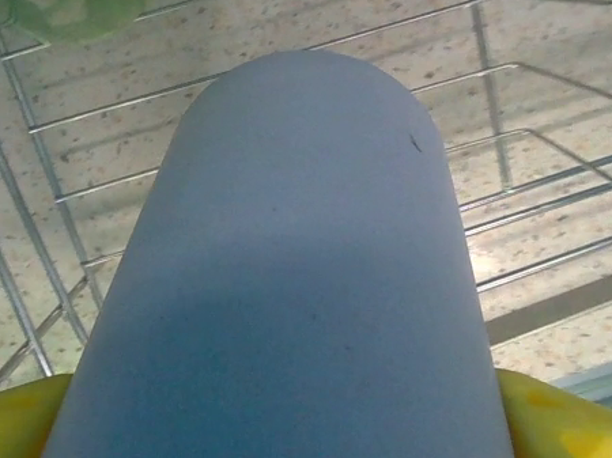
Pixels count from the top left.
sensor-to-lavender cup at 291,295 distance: 7.0 centimeters
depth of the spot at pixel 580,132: 28.7 centimeters
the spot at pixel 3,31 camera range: 21.2 centimeters
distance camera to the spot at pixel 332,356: 6.4 centimeters
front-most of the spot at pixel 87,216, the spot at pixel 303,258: the spot at pixel 303,258
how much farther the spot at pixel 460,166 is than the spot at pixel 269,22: 3.9 centimeters
